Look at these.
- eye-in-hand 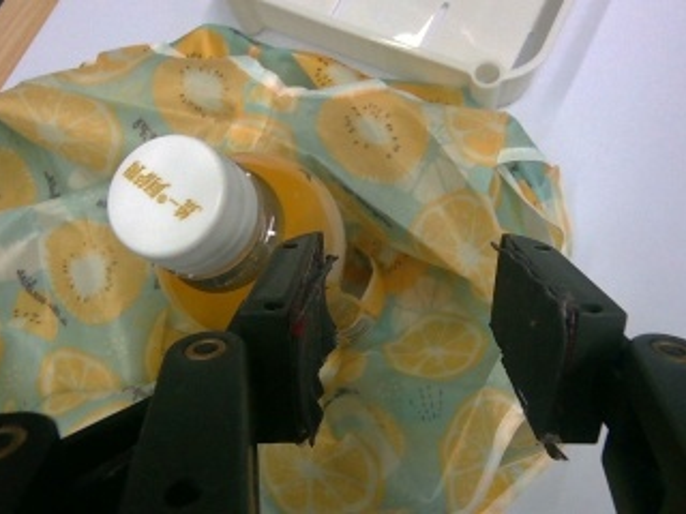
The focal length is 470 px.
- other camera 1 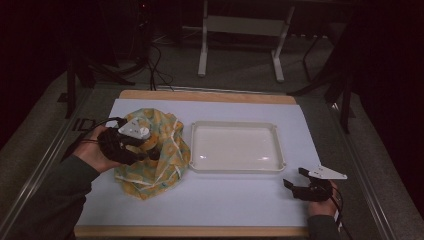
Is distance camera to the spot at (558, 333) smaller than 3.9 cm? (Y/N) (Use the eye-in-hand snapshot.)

N

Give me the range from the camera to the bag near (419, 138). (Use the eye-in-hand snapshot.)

19.5 cm

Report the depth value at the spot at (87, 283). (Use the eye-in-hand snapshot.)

21.8 cm

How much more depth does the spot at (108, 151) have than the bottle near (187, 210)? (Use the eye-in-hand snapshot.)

10.1 cm

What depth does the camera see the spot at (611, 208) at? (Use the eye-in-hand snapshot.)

24.3 cm

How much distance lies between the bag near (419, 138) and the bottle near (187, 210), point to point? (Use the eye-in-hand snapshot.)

12.0 cm

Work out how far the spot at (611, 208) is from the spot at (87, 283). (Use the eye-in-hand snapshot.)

26.6 cm

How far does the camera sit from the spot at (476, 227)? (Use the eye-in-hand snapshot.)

18.9 cm

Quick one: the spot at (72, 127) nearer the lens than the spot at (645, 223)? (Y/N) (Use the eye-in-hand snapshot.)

Y

